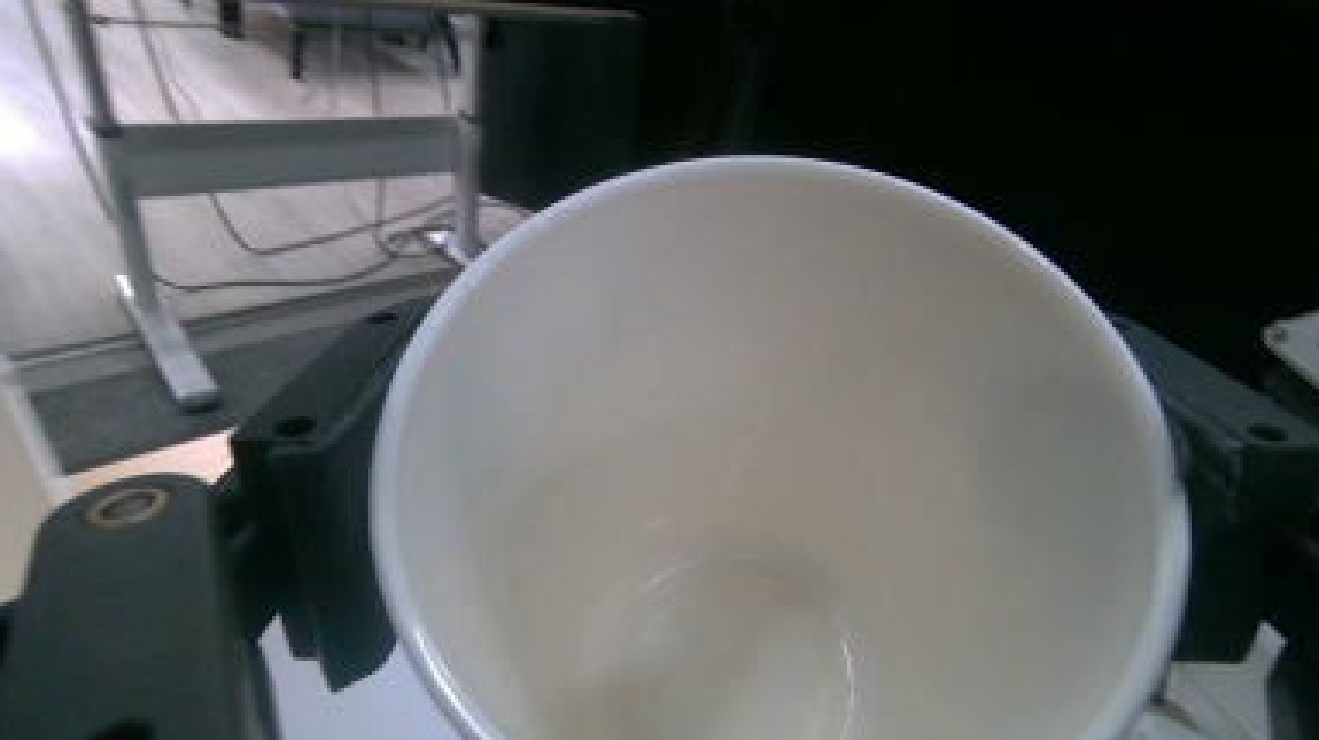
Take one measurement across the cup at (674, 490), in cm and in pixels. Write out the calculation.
Physical size ≈ 8.2 cm
Edge pixels: (373, 490), (1182, 490)
Size in the image = 1182 − 373 = 809 px
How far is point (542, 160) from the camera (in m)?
2.025
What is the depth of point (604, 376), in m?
0.109
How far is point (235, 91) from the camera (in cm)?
267.1
